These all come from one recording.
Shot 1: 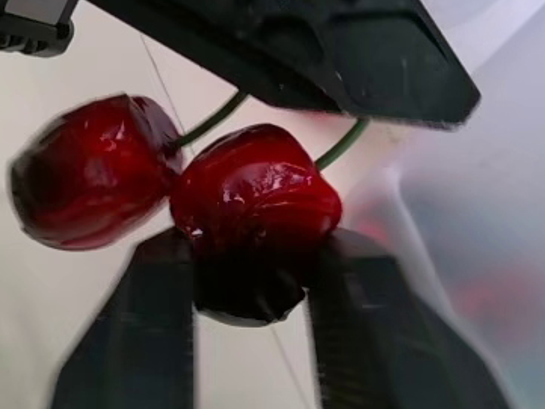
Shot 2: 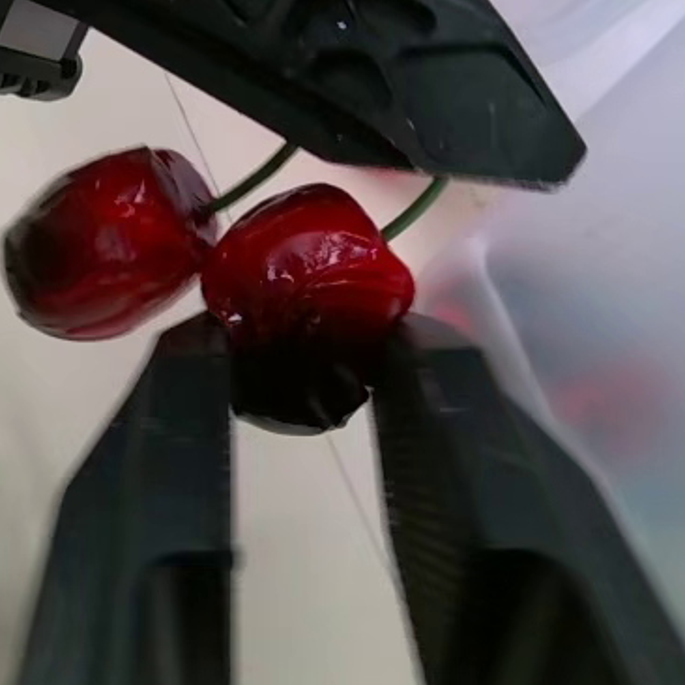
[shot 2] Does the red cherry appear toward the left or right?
Left.
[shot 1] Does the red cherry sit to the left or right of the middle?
Left.
